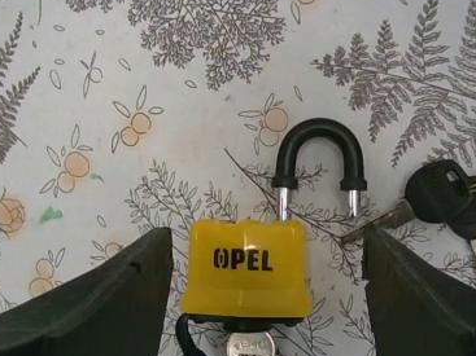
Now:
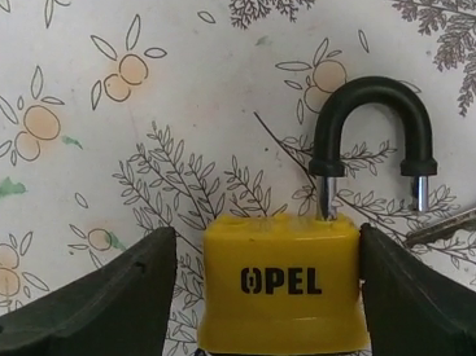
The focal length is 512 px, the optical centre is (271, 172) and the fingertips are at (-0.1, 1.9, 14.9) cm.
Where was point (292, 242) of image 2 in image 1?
[251, 230]
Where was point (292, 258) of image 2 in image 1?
[251, 242]
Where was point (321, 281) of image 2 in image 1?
[272, 261]
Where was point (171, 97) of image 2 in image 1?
[166, 141]
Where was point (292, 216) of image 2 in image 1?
[253, 222]
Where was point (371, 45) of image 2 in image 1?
[304, 96]
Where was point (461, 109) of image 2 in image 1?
[371, 137]
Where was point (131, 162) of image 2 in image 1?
[138, 190]
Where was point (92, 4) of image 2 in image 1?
[115, 80]
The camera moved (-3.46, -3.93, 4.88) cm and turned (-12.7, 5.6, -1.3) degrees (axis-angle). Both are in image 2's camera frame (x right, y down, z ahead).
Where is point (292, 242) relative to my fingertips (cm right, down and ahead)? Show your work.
Same point in image 1: (251, 230)
Lens distortion: small
Corrected for the turn = (251, 230) rotated by (12.7, -5.6, 1.3) degrees = (200, 115)
Parallax in y = 115 - 242 = -127 px
Pixels from centre = 115 - 172 = -57 px
Depth = (focal length · move down - pixels from centre · move ahead) / parallax = (512 · (-3.93) - (-57) · 4.88) / (-127) = (-2012.16 - (-278.16)) / (-127) = -1734 / (-127) = 13.7 cm
Right of the camera = (x - centre x) · depth / focal length = (292 - 271) · 13.7 / 512 = 0.6 cm
Down from the camera = (y - centre y) · depth / focal length = (242 - 172) · 13.7 / 512 = 1.9 cm
Offset = (right, down, depth) - fingertips = (0.6, 1.9, 13.7) - (-0.1, 1.9, 14.9) = (0.7, 0.0, -1.2) cm
If I closed now, would that point be between the fingertips? maybe
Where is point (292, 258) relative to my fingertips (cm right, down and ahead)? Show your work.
Same point in image 1: (251, 242)
Lens distortion: small
Corrected for the turn = (251, 242) rotated by (12.7, -5.6, 1.3) degrees = (200, 127)
Parallax in y = 127 - 258 = -131 px
Pixels from centre = 127 - 172 = -45 px
Depth = (focal length · move down - pixels from centre · move ahead) / parallax = (512 · (-3.93) - (-45) · 4.88) / (-131) = (-2012.16 - (-219.6)) / (-131) = -1792.56 / (-131) = 13.7 cm
Right of the camera = (x - centre x) · depth / focal length = (292 - 271) · 13.7 / 512 = 0.6 cm
Down from the camera = (y - centre y) · depth / focal length = (258 - 172) · 13.7 / 512 = 2.3 cm
Offset = (right, down, depth) - fingertips = (0.6, 2.3, 13.7) - (-0.1, 1.9, 14.9) = (0.7, 0.4, -1.2) cm
If I closed now, would that point be between the fingertips? yes
